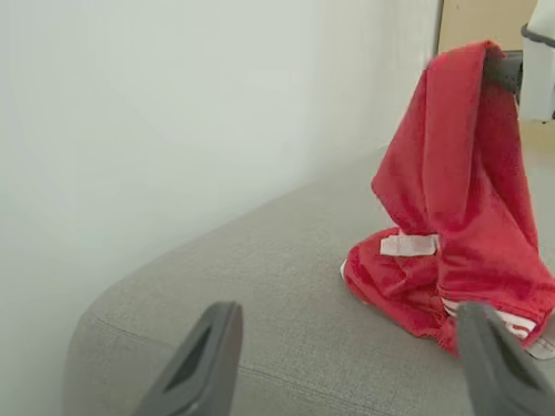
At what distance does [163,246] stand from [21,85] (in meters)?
0.357

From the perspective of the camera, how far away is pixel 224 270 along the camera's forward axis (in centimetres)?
63.7

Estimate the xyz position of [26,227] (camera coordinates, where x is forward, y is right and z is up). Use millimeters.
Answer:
(772, -333, -30)

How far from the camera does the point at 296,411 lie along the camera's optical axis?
17.61 inches

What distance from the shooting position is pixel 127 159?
2.948 feet

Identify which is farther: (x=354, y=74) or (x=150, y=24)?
(x=354, y=74)

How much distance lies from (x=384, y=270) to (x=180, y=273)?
255mm

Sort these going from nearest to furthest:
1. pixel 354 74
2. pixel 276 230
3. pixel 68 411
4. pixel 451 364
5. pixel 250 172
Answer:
pixel 451 364, pixel 68 411, pixel 276 230, pixel 250 172, pixel 354 74

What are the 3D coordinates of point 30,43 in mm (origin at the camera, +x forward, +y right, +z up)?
(736, -300, 199)

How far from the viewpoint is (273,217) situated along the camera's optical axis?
803 mm

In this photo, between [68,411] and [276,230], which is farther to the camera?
[276,230]

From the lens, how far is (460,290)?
0.410m

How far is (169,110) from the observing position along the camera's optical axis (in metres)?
0.948

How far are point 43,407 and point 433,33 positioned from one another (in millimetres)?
1742

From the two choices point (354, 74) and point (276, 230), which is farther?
point (354, 74)

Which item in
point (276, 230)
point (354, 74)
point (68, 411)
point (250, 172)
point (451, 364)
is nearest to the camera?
point (451, 364)

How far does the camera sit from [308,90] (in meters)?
1.308

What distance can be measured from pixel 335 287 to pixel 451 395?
0.183 metres

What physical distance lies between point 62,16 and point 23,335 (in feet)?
1.415

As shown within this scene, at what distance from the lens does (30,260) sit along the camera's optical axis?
2.577ft

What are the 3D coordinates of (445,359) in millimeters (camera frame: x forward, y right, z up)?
(447, 147, -134)

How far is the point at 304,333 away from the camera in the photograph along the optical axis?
50.1cm

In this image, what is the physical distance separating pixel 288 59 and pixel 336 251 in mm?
663
